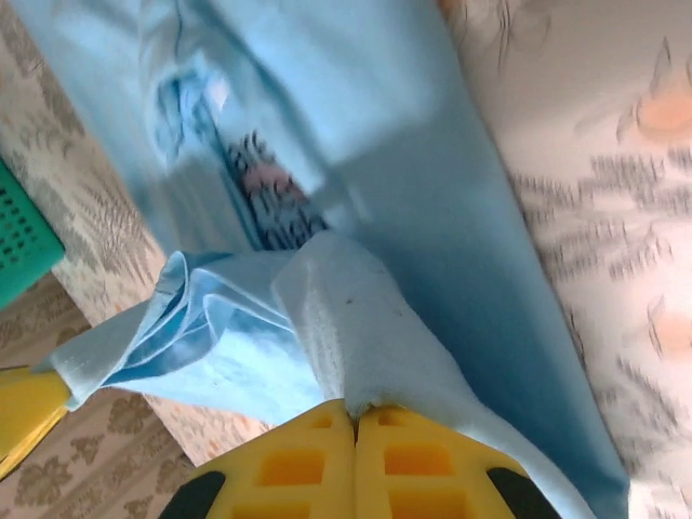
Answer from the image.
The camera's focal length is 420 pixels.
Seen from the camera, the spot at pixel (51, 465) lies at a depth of 61 centimetres.
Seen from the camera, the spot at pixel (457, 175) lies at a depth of 12 centimetres.
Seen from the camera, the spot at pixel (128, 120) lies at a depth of 22 centimetres.
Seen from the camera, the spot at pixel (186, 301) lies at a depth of 17 centimetres.
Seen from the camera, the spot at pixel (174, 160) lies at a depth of 21 centimetres.
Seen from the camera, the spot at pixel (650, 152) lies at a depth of 10 centimetres.
